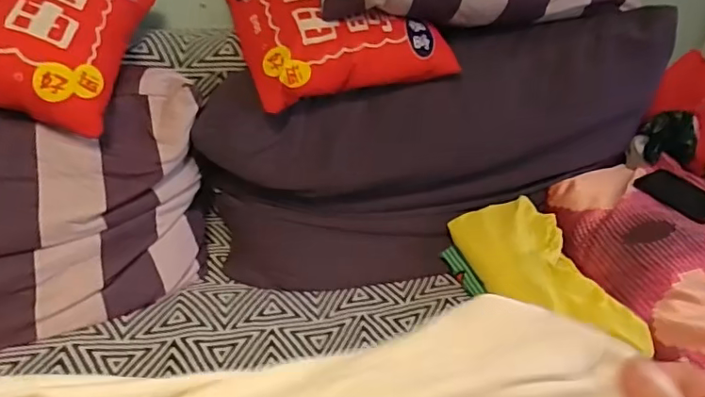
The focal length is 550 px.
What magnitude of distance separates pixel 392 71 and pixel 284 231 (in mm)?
344

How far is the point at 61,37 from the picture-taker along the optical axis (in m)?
0.860

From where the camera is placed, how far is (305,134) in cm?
97.4

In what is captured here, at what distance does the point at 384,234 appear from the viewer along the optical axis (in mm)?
1004

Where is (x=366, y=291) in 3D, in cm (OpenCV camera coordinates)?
(2.5, 16.4, 97.6)

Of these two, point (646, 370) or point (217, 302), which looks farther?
point (217, 302)

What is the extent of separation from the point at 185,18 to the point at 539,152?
750mm

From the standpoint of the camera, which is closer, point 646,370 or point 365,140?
point 646,370

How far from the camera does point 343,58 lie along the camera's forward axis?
3.000 feet

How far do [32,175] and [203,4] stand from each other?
1.605 feet

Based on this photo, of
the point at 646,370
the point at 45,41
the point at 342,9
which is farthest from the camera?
the point at 342,9

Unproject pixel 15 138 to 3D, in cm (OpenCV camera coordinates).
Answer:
(-50.5, -9.1, 86.9)

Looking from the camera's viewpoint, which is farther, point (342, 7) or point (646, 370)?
point (342, 7)

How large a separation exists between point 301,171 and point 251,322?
27.0 centimetres

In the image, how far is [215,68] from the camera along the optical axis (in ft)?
3.479

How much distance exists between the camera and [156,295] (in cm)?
93.2

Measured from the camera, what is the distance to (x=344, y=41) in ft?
3.016

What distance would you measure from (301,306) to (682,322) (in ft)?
1.965

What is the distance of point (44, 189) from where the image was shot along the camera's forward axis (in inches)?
34.12

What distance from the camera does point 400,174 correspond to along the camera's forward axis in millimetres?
999

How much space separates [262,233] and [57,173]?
13.13 inches

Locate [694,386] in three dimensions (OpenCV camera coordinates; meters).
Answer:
(0.216, 0.119, 0.336)

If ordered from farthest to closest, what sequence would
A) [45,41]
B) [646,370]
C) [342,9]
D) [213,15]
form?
[213,15], [342,9], [45,41], [646,370]
